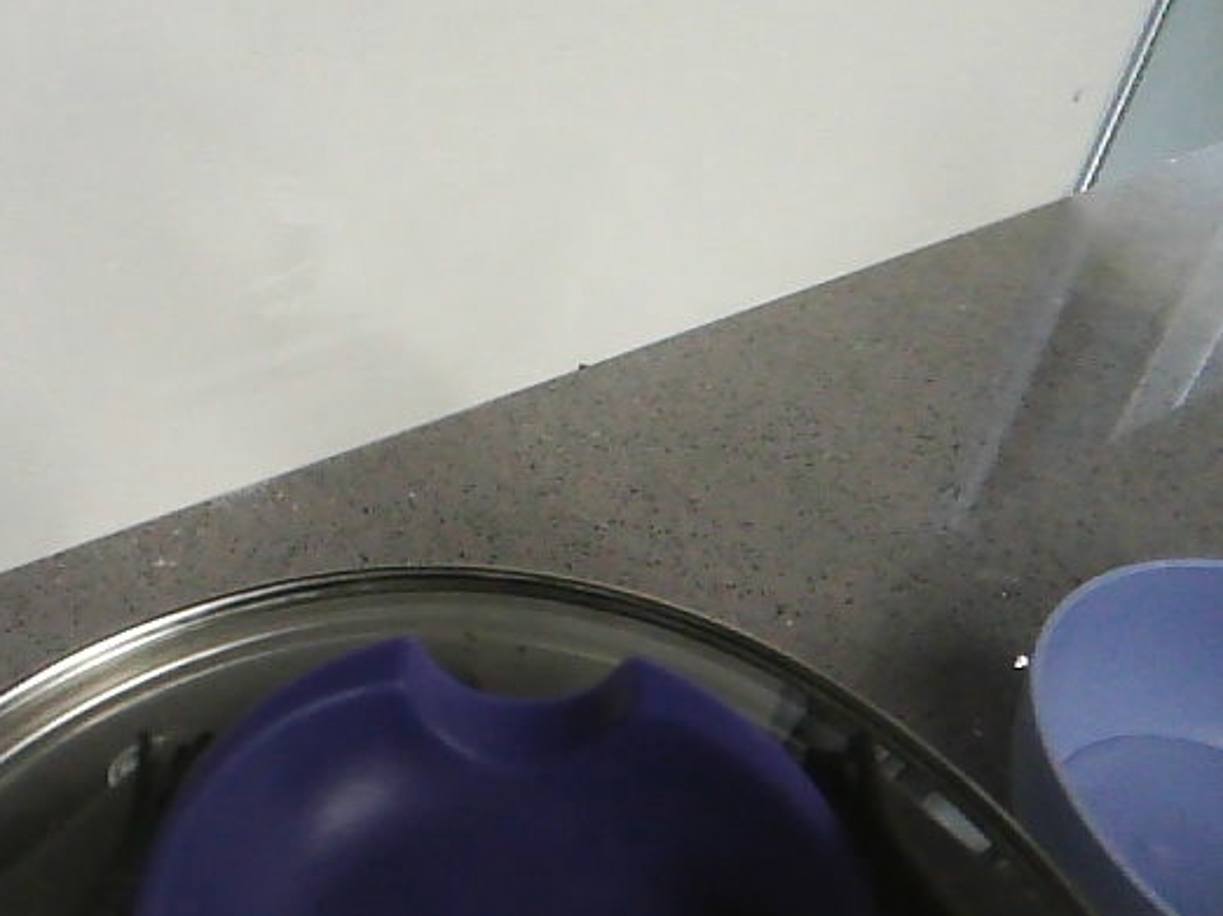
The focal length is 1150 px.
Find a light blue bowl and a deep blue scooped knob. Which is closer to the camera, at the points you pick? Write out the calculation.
Light blue bowl: at (1142, 725), depth ~ 35.0 cm
Deep blue scooped knob: at (425, 889), depth ~ 9.7 cm
Depths: 9.7 < 35.0
Answer: deep blue scooped knob
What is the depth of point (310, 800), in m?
0.10
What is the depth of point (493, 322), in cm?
46.3
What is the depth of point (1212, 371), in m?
0.56
